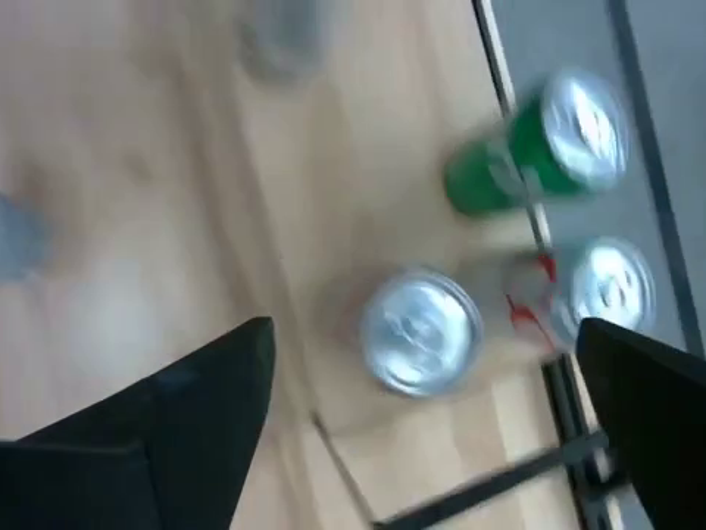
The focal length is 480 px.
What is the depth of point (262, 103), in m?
0.323
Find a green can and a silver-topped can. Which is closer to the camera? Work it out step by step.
Green can: at (559, 142), depth ≈ 24.4 cm
Silver-topped can: at (421, 321), depth ≈ 21.7 cm
Depths: 21.7 < 24.4
Answer: silver-topped can
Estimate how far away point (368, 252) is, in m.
0.337
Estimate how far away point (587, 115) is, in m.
0.247
